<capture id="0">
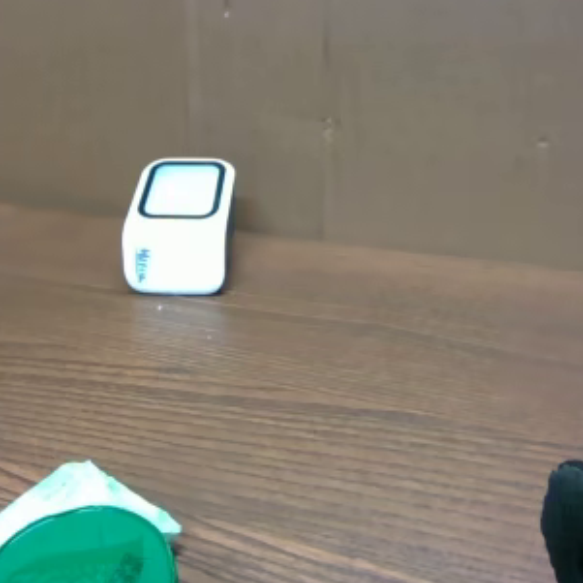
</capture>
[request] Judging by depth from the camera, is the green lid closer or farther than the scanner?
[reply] Closer.
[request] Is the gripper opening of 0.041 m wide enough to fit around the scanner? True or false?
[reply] False.
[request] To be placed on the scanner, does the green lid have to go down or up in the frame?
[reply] Up.
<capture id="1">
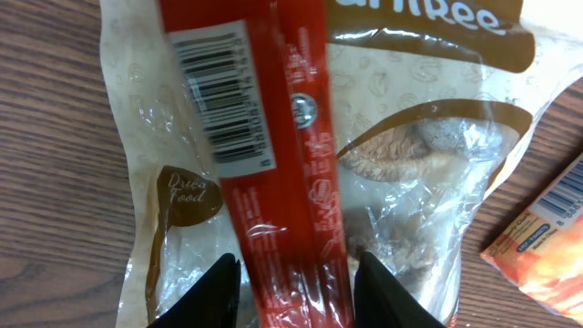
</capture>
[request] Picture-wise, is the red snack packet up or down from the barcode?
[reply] Down.
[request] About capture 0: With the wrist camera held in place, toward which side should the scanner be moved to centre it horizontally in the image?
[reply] Right.
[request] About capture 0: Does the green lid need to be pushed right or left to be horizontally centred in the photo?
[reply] Right.
